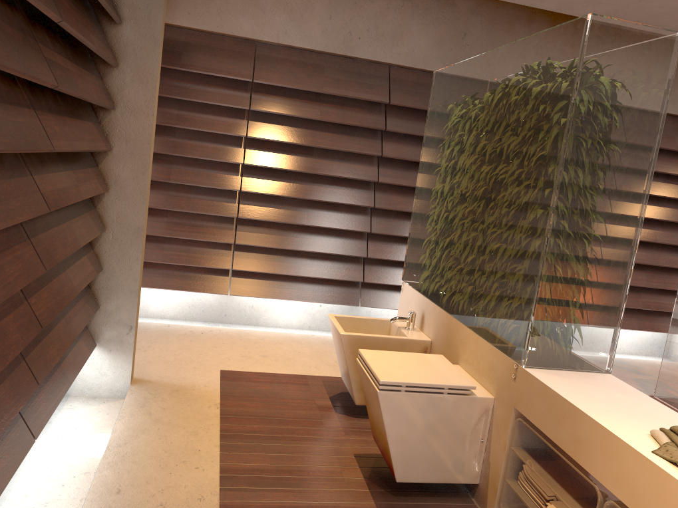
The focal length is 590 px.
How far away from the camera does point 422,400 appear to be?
2.19 metres

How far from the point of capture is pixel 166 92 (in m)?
3.96

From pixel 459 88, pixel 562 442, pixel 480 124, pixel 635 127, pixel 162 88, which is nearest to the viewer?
pixel 562 442

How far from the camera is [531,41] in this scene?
7.39 ft

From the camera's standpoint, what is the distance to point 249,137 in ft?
13.5

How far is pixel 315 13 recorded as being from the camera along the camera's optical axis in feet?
13.5

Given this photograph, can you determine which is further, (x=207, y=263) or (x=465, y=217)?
(x=207, y=263)

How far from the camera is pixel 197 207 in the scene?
4.13m

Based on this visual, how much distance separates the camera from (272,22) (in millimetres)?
4076

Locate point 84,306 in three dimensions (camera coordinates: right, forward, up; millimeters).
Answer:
(-1140, 2648, -237)

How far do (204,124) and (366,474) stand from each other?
8.67ft

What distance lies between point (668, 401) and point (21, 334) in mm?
3585

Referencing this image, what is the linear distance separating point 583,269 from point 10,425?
76.3 inches

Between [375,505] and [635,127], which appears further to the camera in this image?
[375,505]

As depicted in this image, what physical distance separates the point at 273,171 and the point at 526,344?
263 centimetres

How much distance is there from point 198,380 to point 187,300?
1346 mm

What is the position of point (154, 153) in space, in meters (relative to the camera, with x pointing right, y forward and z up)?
(-1.28, 4.09, 0.70)

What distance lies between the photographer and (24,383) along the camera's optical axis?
1820mm

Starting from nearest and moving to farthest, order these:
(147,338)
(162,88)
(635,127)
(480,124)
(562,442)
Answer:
(562,442)
(635,127)
(480,124)
(147,338)
(162,88)

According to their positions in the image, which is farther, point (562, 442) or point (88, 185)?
point (88, 185)

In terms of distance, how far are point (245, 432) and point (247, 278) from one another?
1.84m

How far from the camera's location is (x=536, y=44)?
2.21 meters

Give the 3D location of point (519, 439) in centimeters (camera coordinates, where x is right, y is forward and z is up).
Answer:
(64, 211, -66)
